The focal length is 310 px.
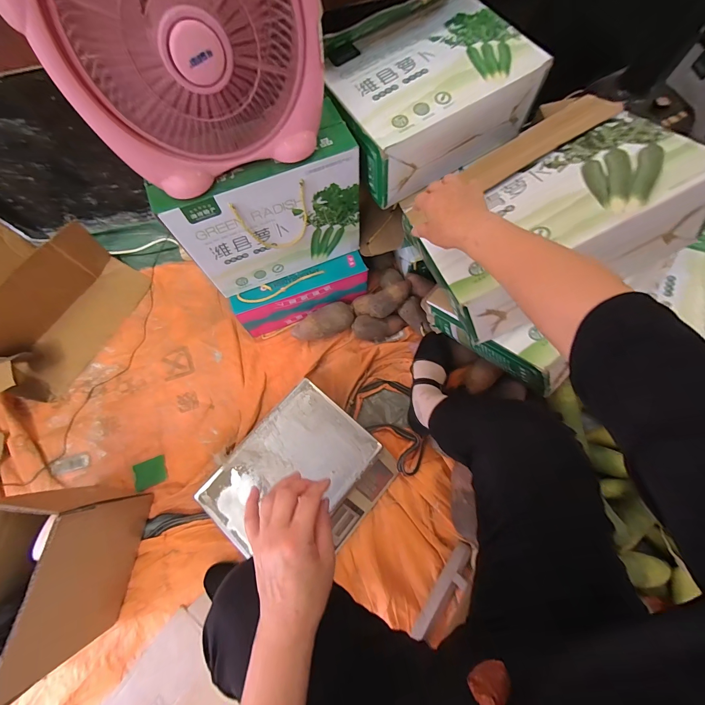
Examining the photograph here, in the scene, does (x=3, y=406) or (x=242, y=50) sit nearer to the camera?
(x=242, y=50)

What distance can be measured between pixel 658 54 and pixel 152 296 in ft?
4.640

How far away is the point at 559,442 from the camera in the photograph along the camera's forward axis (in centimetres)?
37.4

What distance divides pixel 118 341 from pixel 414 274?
2.754 ft

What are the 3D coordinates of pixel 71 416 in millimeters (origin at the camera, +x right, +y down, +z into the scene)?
(-729, 165, 808)

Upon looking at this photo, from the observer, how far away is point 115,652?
2.115 ft

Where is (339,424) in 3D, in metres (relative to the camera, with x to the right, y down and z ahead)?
(-0.029, 0.156, 0.680)

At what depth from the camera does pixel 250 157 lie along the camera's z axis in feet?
1.648

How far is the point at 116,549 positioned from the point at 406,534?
1.985 feet

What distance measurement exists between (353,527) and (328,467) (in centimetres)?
16.6

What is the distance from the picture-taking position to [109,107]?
39.4cm

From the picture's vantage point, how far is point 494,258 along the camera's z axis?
0.337 m

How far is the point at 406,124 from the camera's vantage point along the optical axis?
1.741 feet

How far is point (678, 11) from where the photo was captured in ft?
2.168

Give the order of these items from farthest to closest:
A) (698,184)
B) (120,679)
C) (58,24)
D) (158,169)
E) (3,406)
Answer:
(3,406) > (120,679) > (158,169) > (698,184) > (58,24)

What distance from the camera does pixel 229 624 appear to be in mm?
313

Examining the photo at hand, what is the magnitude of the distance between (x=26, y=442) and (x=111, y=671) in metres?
0.550

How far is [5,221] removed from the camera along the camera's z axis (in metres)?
0.824

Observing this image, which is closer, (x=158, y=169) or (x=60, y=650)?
(x=158, y=169)

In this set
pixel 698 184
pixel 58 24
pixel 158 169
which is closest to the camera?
pixel 58 24

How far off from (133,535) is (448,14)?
1.251 m

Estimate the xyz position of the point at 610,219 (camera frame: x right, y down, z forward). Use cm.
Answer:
(33.5, -17.3, 40.5)

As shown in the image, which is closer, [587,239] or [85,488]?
[587,239]
